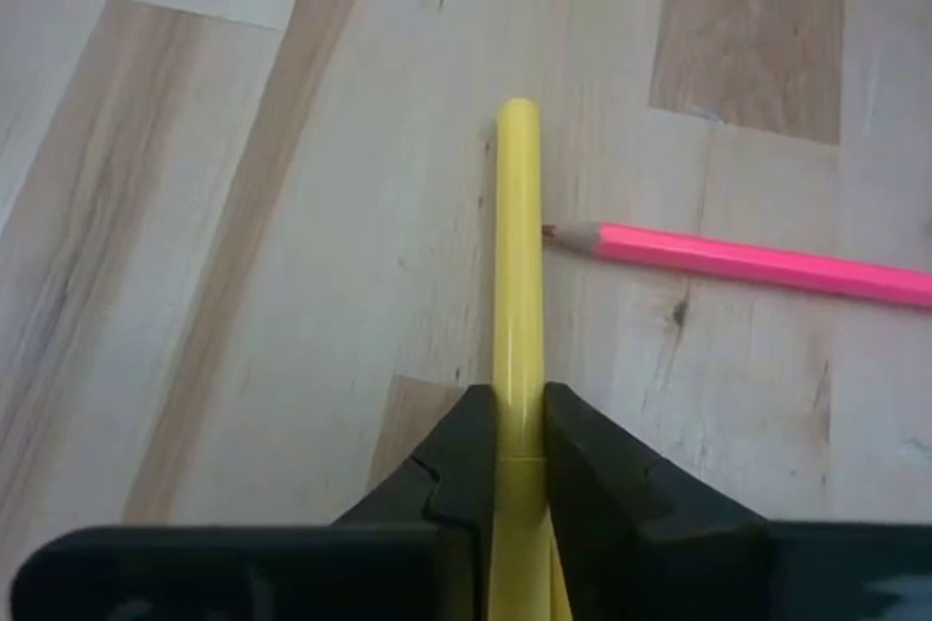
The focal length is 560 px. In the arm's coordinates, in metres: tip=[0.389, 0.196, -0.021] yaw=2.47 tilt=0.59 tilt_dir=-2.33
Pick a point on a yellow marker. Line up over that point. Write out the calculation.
Yellow marker: pixel (518, 259)
Where the gripper would land: (512, 408)
Offset right in the picture: about -0.001 m
Offset up in the picture: about 0.025 m
Picture right, in the arm's axes = (cos(yaw), sin(yaw)) = (cos(2.47), sin(2.47)) = (-0.783, 0.622)
Picture up, in the arm's axes = (-sin(yaw), cos(yaw)) = (-0.622, -0.783)
Move = offset right * picture right + offset up * picture up = -0.001 * (-0.783, 0.622) + 0.025 * (-0.622, -0.783) = (-0.015, -0.020) m
Target = tip + move = (0.389, 0.196) + (-0.015, -0.020) = (0.374, 0.176) m
Length of the move = sqrt((-0.015)^2 + (-0.020)^2) = 0.025 m
Lined up before the move (within 0.02 m)? 0.025 >= 0.02, so no
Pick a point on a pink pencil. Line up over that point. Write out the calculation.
Pink pencil: pixel (786, 269)
Where the gripper would land: (512, 408)
Offset right in the picture: about 0.052 m
Offset up in the picture: about 0.026 m
Picture right, in the arm's axes = (cos(yaw), sin(yaw)) = (cos(2.47), sin(2.47)) = (-0.783, 0.622)
Picture up, in the arm's axes = (-sin(yaw), cos(yaw)) = (-0.622, -0.783)
Move = offset right * picture right + offset up * picture up = 0.052 * (-0.783, 0.622) + 0.026 * (-0.622, -0.783) = (-0.057, 0.012) m
Target = tip + move = (0.389, 0.196) + (-0.057, 0.012) = (0.332, 0.208) m
Length of the move = sqrt((-0.057)^2 + 0.012^2) = 0.058 m
Lined up before the move (within 0.02 m)? 0.058 >= 0.02, so no
